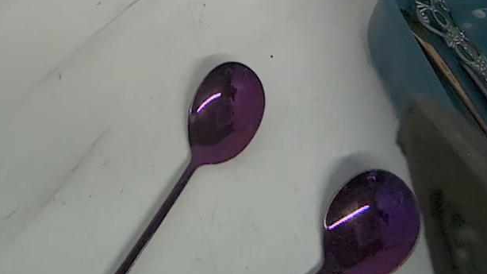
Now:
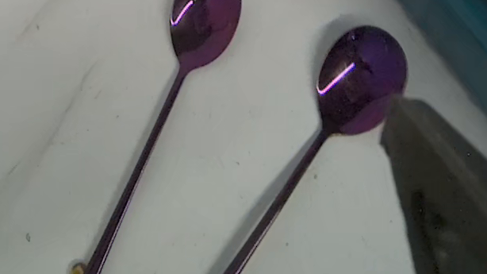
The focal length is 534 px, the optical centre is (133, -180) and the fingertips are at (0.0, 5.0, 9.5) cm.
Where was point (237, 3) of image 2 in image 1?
[260, 109]
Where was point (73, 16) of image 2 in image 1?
[95, 75]
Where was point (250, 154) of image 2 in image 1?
[247, 270]
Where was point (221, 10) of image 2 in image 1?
[244, 112]
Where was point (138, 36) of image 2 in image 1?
[155, 114]
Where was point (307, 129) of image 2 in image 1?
[308, 262]
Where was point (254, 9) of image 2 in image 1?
[274, 120]
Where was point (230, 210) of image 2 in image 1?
out of view
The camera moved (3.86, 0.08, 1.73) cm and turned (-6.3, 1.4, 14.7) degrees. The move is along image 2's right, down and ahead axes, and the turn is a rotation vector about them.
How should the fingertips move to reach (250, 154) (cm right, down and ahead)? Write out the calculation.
Match in image 1: (247, 270)
Lens distortion: small, but non-square pixels can throw off triangulation
Depth ~ 27.3 cm
Right of the camera ~ 5.9 cm
Down from the camera ~ 16.0 cm
From the fingertips = (right, down, depth) - fingertips = (5.9, 16.0, 27.3) - (0.0, 5.0, 9.5) = (5.9, 11.0, 17.8) cm
Would the fingertips close on that exact spot? no
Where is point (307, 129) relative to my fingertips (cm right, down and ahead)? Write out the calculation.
Match in image 1: (308, 262)
Lens distortion: small, but non-square pixels can throw off triangulation
Depth ~ 27.8 cm
Right of the camera ~ 9.0 cm
Down from the camera ~ 15.1 cm
From the fingertips = (right, down, depth) - fingertips = (9.0, 15.1, 27.8) - (0.0, 5.0, 9.5) = (9.0, 10.1, 18.3) cm
Would the fingertips close on that exact spot? no
